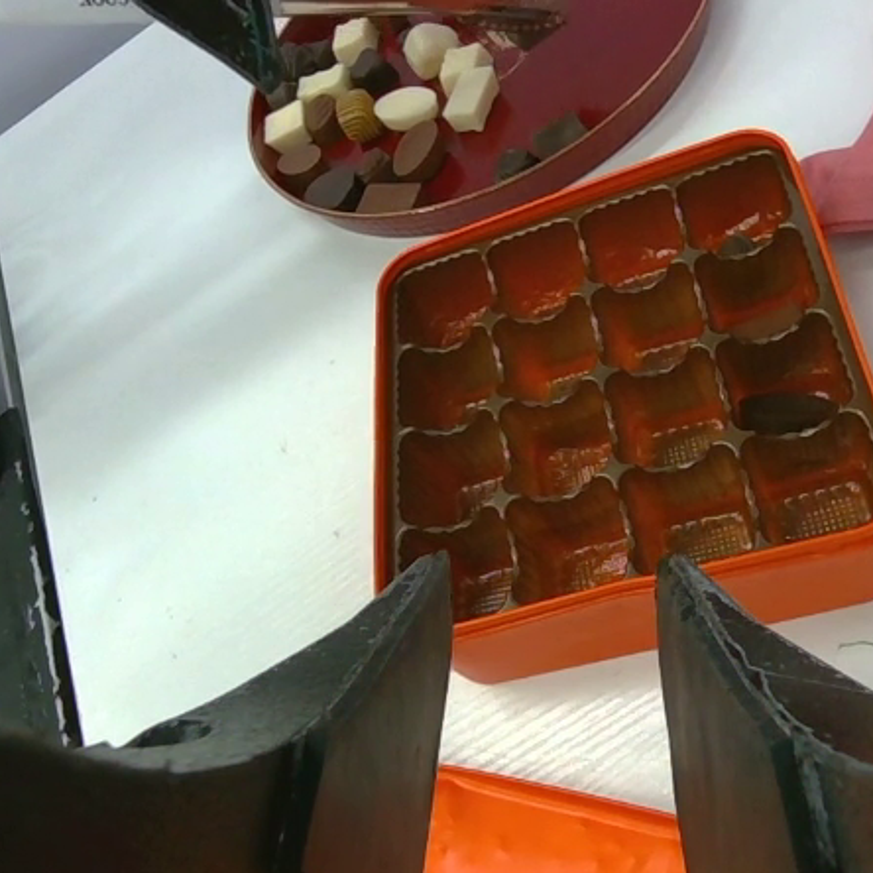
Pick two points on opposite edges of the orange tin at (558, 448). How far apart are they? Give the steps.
Real size ≈ 18.1 cm
Opposite edges: (376, 511), (860, 345)
Size in the image = √((860 − 376)² + (511 − 345)²) = 512 px
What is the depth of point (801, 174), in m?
0.322
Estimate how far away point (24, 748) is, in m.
0.035
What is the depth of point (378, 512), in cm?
31.5
